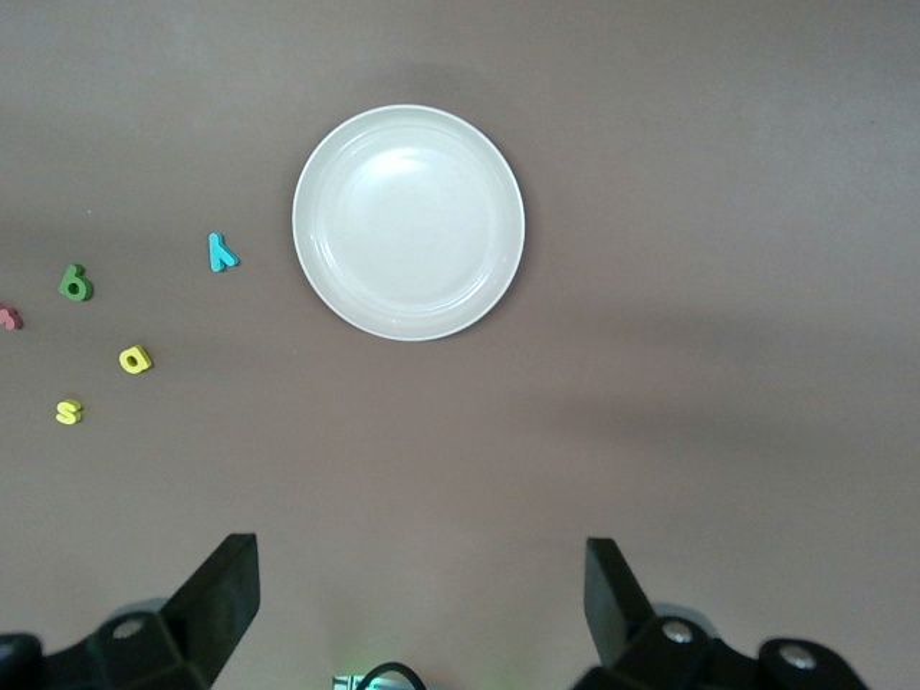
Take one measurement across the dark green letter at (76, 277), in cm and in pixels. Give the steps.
True size ≈ 3.6 cm
Endpoints: (76, 263), (76, 301)
Size in pixels = 301 − 263 = 38 px
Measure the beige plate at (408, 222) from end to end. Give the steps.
True size ≈ 20.0 cm
Endpoints: (408, 105), (408, 341)
Size in pixels = 341 − 105 = 236 px
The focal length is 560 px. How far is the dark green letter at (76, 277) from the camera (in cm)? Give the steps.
Distance = focal length × true size / size in pixels = 560 × 3.6 / 38 = 53.1 cm
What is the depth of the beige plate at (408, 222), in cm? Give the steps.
Distance = focal length × true size / size in pixels = 560 × 20.0 / 236 = 47.5 cm
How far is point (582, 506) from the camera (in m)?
0.575
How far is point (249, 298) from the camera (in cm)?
52.6
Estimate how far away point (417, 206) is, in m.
0.489
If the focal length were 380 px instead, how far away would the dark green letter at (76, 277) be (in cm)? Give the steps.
Distance = focal length × true size / size in pixels = 380 × 3.6 / 38 = 36.0 cm
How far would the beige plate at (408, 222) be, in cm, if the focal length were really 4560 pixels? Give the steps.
Distance = focal length × true size / size in pixels = 4560 × 20.0 / 236 = 386.4 cm
